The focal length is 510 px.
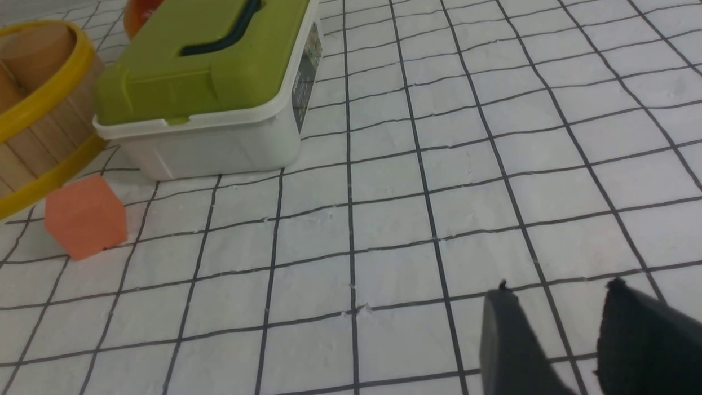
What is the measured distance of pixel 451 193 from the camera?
0.343 metres

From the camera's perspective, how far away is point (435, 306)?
28.2 centimetres

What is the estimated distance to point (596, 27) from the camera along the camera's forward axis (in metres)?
0.458

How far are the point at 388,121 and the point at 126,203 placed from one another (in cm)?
21.5

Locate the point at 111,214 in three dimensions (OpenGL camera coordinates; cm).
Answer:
(-16.4, -1.2, -35.4)

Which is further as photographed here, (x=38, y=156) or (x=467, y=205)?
(x=38, y=156)

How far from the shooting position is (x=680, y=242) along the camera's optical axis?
280mm

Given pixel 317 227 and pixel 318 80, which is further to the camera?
pixel 318 80

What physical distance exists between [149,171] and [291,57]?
14.1 cm

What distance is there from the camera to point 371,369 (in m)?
0.262

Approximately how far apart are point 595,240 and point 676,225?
4.5cm

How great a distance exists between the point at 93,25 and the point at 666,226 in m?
0.693

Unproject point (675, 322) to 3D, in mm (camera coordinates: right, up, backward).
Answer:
(56, -22, -87)

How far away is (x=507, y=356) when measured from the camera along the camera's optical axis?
0.080 meters

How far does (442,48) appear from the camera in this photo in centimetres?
48.4

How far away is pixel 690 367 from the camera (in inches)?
3.23

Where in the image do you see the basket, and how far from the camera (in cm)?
(39, 105), 40.7 cm

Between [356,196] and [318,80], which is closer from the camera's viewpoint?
[356,196]
